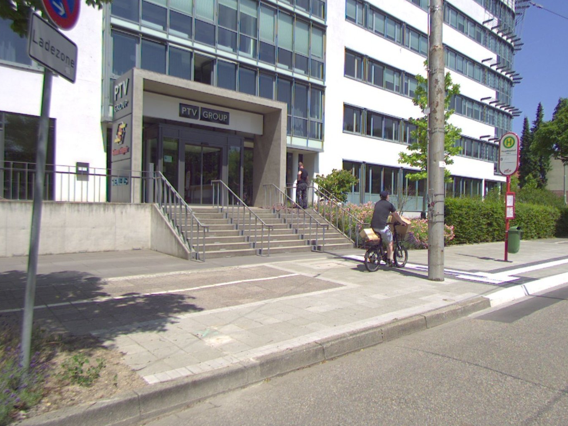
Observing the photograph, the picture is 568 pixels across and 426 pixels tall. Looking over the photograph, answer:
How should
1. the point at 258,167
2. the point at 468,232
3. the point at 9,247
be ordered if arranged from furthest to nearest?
the point at 258,167 > the point at 468,232 > the point at 9,247

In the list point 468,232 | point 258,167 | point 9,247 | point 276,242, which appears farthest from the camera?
point 258,167

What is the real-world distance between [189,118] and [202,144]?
1.08m

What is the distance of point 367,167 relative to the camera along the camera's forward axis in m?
30.2

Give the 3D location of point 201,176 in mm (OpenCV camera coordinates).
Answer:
(-3225, -1389, 16349)

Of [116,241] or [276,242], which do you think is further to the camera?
[276,242]

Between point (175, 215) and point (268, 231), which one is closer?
point (175, 215)

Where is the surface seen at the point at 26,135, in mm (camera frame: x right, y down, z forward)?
(-11296, -3289, 18463)

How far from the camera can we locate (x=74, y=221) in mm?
10953

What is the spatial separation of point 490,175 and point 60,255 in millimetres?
34464

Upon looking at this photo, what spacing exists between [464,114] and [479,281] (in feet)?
90.9

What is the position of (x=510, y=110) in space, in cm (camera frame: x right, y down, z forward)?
(2074, -901, 3764)

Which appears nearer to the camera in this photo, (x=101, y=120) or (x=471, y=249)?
(x=471, y=249)

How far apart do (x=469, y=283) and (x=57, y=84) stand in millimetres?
7506

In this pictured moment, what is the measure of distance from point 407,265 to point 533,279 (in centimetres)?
266

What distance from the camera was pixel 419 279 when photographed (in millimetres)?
8323

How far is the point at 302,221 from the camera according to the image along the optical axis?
48.5 feet

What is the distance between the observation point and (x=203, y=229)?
11832mm

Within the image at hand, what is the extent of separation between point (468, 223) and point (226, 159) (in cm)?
1015

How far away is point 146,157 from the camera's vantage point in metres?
16.6

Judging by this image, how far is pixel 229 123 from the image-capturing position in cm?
1709

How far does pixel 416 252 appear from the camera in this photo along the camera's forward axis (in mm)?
12859

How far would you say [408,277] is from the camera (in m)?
8.55
